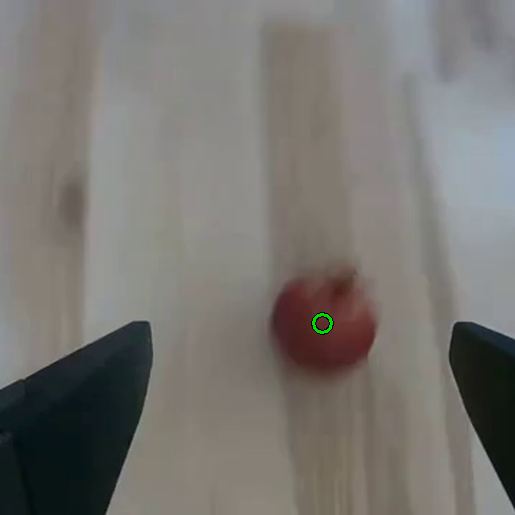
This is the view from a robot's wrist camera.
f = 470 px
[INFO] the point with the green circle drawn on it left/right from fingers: Right 12 millimeters.
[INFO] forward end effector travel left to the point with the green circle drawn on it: 73 millimeters.
